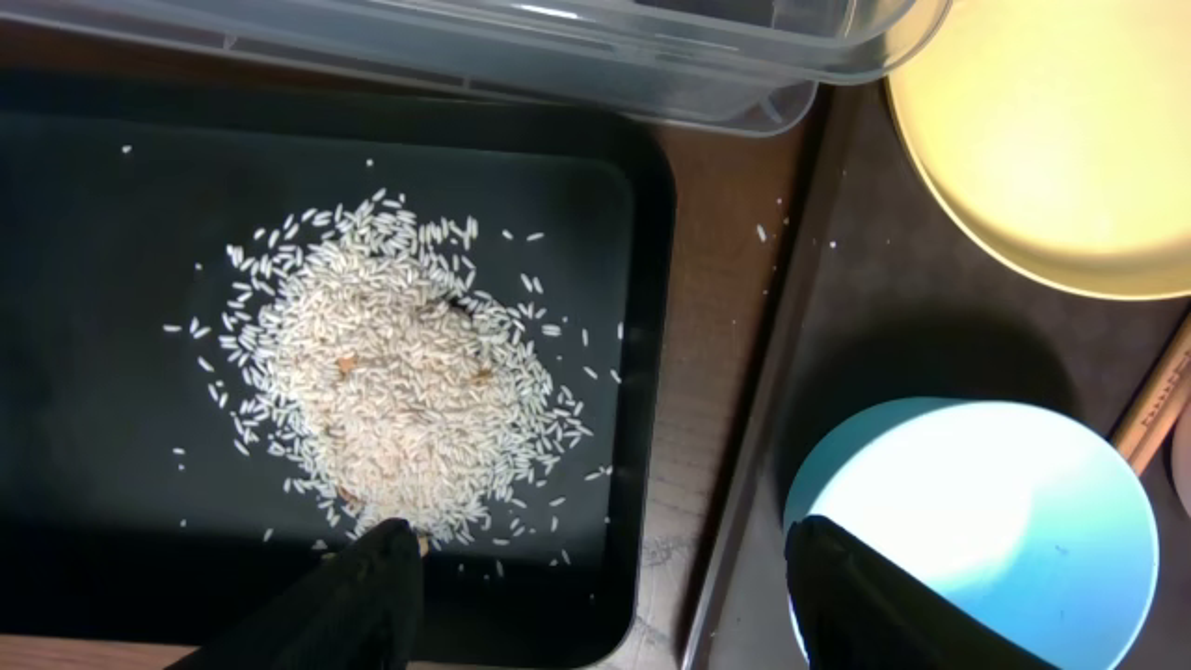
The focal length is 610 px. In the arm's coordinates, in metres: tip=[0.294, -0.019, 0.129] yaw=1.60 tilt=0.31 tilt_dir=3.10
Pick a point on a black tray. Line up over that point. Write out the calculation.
Black tray: at (246, 157)
Going straight down, the gripper lands at: (590, 373)
Gap right in the image ≈ -0.124 m
Gap up in the image ≈ 0.079 m
Image right, in the arm's axes = (cos(yaw), sin(yaw)) = (cos(1.60), sin(1.60)) = (-0.029, 1.000)
Image up, in the arm's axes = (-sin(yaw), cos(yaw)) = (-1.000, -0.029)
Move = gap right × image right + gap up × image up = -0.124 × (-0.029, 1.000) + 0.079 × (-1.000, -0.029) = (-0.075, -0.126) m
New position = tip + move = (0.294, -0.019) + (-0.075, -0.126) = (0.219, -0.145) m
Distance to move = √((-0.075)² + (-0.126)²) = 0.147 m
Lined up before moving (within 0.02 m)? 0.147 ≥ 0.02, so no
